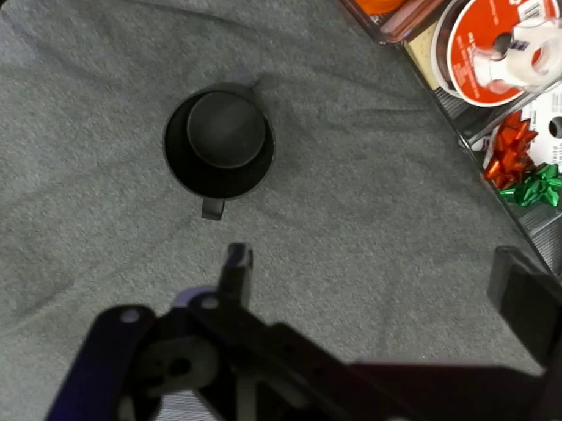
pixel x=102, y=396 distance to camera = 8.3 centimeters
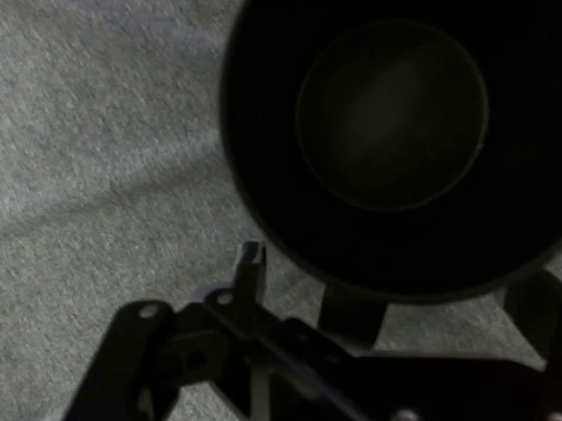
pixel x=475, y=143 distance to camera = 14.8 centimeters
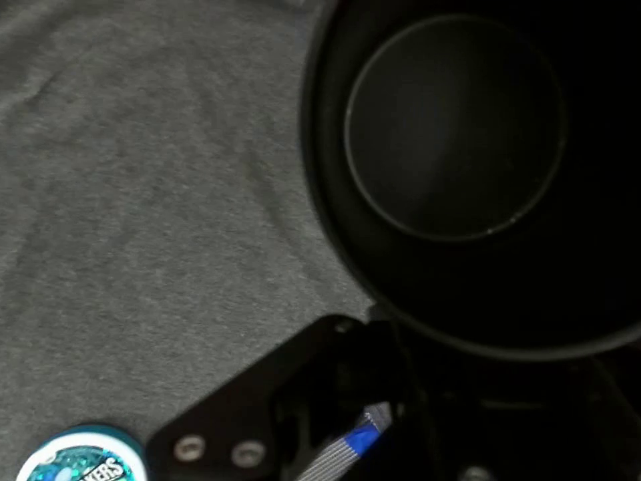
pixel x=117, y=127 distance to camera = 31.5 centimeters
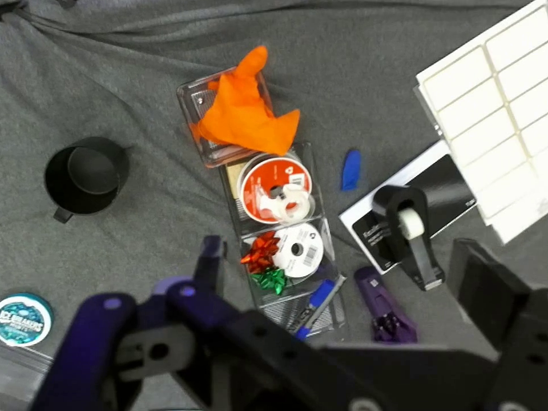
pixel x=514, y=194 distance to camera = 67.2 centimeters
